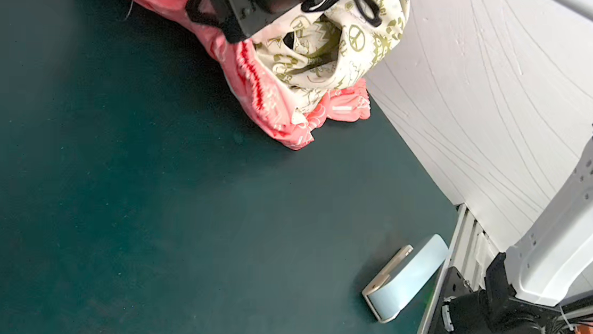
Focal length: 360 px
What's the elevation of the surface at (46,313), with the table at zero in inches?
0.0 inches
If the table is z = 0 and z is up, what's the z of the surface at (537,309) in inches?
5.5 inches
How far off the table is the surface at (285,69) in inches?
2.1 inches
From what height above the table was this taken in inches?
12.0 inches
